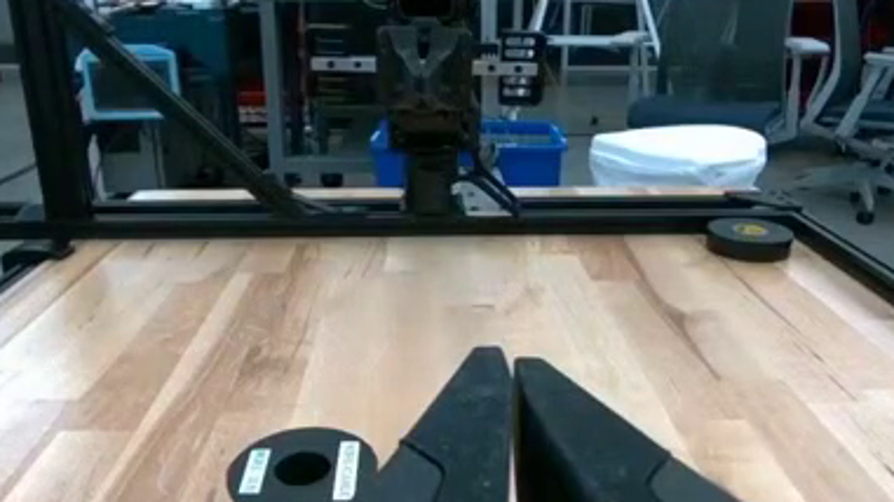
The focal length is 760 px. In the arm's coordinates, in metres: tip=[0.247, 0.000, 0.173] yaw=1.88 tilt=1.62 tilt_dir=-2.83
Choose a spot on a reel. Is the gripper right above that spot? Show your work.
Reel: at (301, 482)
Where the gripper would land: below the picture
Error right in the picture ~ -0.077 m
Error up in the picture ~ 0.201 m
Picture right, in the arm's axes = (cos(yaw), sin(yaw)) = (cos(1.88), sin(1.88)) = (-0.304, 0.953)
Picture up, in the arm's axes = (-sin(yaw), cos(yaw)) = (-0.953, -0.304)
Move = error right * picture right + error up * picture up = -0.077 * (-0.304, 0.953) + 0.201 * (-0.953, -0.304) = (-0.168, -0.134) m
Target = tip + move = (0.247, 0.000) + (-0.168, -0.134) = (0.079, -0.134) m
Length of the move = sqrt((-0.168)**2 + (-0.134)**2) = 0.215 m
Lined up (within 0.02 m)? 0.215 >= 0.02, so no
